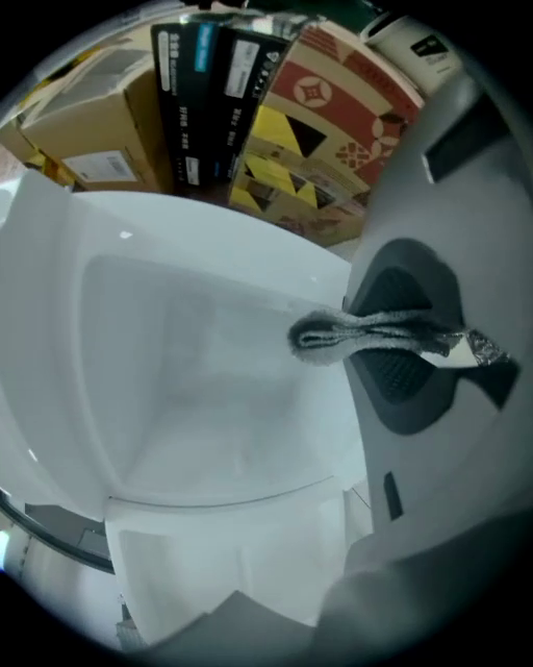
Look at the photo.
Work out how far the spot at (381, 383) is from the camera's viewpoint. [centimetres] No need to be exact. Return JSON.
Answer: {"estimate_cm": 6}
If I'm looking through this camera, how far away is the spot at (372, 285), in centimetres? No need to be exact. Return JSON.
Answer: {"estimate_cm": 6}
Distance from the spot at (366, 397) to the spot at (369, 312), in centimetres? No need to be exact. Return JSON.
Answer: {"estimate_cm": 5}
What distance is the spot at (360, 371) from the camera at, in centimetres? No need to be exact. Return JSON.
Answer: {"estimate_cm": 7}
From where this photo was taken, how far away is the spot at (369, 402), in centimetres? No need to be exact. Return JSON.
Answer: {"estimate_cm": 6}
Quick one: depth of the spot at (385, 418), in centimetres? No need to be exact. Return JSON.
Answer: {"estimate_cm": 5}
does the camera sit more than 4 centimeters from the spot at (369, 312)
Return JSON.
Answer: {"estimate": true}
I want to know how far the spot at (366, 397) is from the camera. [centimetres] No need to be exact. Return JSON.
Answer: {"estimate_cm": 7}
